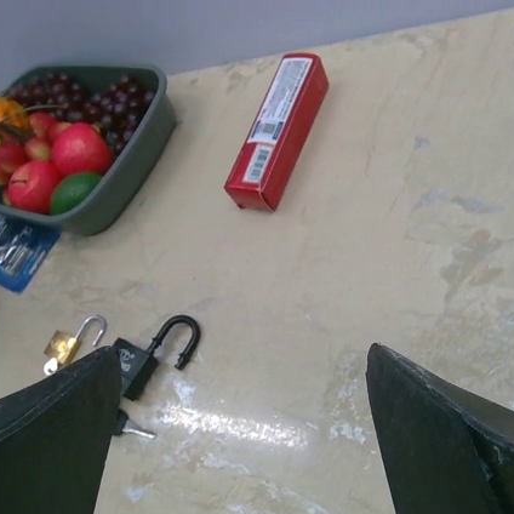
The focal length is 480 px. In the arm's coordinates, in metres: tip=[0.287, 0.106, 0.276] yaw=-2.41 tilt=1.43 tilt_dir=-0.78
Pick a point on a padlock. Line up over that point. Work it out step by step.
Padlock: at (137, 363)
Spot straight below the gripper: (382, 489)
Offset right in the picture ≈ -0.213 m
Offset up in the picture ≈ 0.125 m
Picture right, in the arm's axes = (cos(yaw), sin(yaw)) = (cos(-2.41), sin(-2.41)) = (-0.744, -0.668)
Picture up, in the arm's axes = (-sin(yaw), cos(yaw)) = (0.668, -0.744)
Move = offset right · picture right + offset up · picture up = -0.213 · (-0.744, -0.668) + 0.125 · (0.668, -0.744) = (0.242, 0.049) m
Target = tip + move = (0.287, 0.106) + (0.242, 0.049) = (0.529, 0.155) m
Length of the move = √(0.242² + 0.049²) = 0.247 m
Lined up before the move (within 0.02 m)? 0.247 ≥ 0.02, so no
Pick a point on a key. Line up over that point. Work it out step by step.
Key: at (127, 424)
Spot straight below the gripper: (382, 489)
Offset right in the picture ≈ -0.235 m
Offset up in the picture ≈ 0.074 m
Picture right, in the arm's axes = (cos(yaw), sin(yaw)) = (cos(-2.41), sin(-2.41)) = (-0.744, -0.668)
Picture up, in the arm's axes = (-sin(yaw), cos(yaw)) = (0.668, -0.744)
Move = offset right · picture right + offset up · picture up = -0.235 · (-0.744, -0.668) + 0.074 · (0.668, -0.744) = (0.224, 0.102) m
Target = tip + move = (0.287, 0.106) + (0.224, 0.102) = (0.511, 0.208) m
Length of the move = √(0.224² + 0.102²) = 0.246 m
Lined up before the move (within 0.02 m)? 0.246 ≥ 0.02, so no
